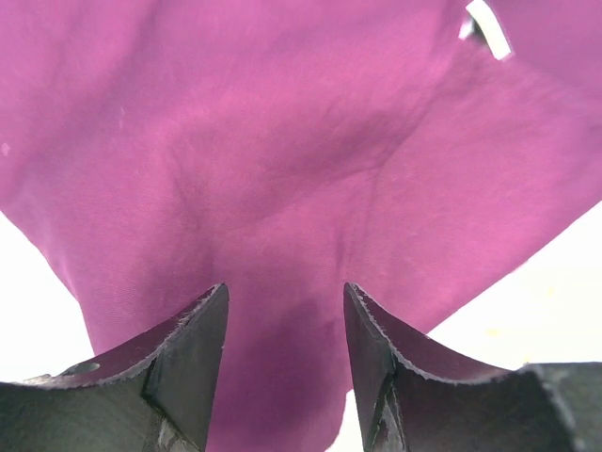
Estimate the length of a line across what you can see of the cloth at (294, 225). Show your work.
Physical size ≈ 35.9 cm
Endpoints: (16, 225), (567, 225)
Apparent size = 567 − 16 = 551 px
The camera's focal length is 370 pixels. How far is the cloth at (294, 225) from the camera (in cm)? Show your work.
Distance from the camera = focal length × physical size / apparent size = 370 × 35.9 / 551 = 24.1 cm
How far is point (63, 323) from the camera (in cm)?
19.0
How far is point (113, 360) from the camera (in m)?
0.08
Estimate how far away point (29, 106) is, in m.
0.18
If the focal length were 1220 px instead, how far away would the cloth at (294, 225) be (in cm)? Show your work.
Distance from the camera = focal length × physical size / apparent size = 1220 × 35.9 / 551 = 79.5 cm
